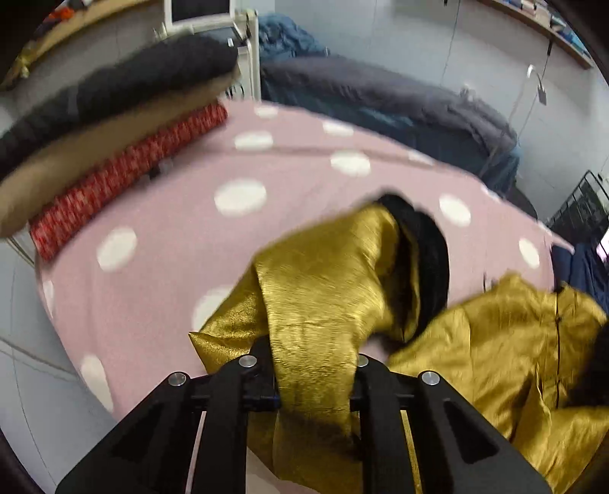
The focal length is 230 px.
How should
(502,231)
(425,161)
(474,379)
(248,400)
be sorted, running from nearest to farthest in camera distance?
(248,400) < (474,379) < (502,231) < (425,161)

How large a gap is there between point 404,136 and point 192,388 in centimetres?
105.3

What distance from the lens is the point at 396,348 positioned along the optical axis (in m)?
0.198

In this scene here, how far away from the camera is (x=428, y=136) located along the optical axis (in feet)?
2.472

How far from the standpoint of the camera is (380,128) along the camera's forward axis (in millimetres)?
899

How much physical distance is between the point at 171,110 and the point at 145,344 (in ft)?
1.286

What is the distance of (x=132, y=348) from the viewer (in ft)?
0.611

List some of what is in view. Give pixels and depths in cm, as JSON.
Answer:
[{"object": "shiny gold garment", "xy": [327, 273], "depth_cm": 10.8}, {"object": "pink polka-dot bedspread", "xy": [183, 213], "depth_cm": 30.4}, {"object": "grey cover", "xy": [380, 94], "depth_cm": 79.5}]

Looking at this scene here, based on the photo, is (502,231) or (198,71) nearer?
(198,71)

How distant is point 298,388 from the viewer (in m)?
0.074

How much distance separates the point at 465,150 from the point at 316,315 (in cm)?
93.7

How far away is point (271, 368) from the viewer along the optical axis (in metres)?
0.081

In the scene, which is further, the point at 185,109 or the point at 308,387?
the point at 185,109

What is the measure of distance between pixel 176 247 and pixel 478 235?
473 mm

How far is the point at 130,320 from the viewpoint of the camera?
0.670ft

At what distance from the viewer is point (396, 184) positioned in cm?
37.5

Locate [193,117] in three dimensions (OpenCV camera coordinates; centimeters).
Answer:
(-23.1, -28.5, 38.7)

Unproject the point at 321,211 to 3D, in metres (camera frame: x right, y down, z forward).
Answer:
(0.023, -0.060, 0.318)
